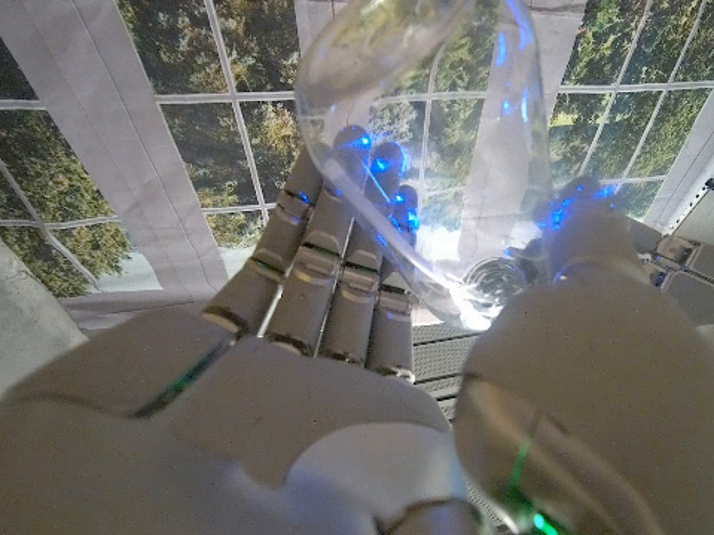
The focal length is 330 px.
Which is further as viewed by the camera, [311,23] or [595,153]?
[595,153]

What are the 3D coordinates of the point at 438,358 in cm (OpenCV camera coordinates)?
(39.6, 40.8, 155.2)

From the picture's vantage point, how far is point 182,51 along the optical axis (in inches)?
20.88

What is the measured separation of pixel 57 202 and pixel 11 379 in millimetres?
361

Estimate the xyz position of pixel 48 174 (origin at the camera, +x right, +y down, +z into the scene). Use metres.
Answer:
(-0.509, -0.142, 0.627)

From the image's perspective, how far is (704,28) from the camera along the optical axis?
1.886 ft

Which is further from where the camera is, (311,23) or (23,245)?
(23,245)

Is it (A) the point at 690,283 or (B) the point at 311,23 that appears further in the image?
(B) the point at 311,23

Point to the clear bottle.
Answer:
[418,134]

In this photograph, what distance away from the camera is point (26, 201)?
657 millimetres

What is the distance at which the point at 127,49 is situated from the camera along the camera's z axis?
0.524 meters

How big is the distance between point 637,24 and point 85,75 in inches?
35.51

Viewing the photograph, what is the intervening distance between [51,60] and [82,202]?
22.3 centimetres

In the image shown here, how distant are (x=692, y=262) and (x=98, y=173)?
2.659 feet

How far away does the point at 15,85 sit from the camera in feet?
1.780

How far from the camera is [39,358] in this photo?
2.691 feet

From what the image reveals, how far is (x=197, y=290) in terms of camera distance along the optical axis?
0.843m

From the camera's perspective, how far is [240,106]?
1.917 ft
